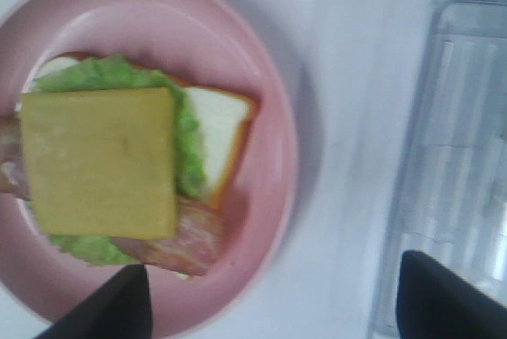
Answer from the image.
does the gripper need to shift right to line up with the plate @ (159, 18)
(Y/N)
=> N
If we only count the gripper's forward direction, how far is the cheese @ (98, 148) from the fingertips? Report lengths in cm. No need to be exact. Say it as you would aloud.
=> thirteen centimetres
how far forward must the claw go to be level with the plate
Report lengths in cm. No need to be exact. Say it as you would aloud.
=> sixteen centimetres
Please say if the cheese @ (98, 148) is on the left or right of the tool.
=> left
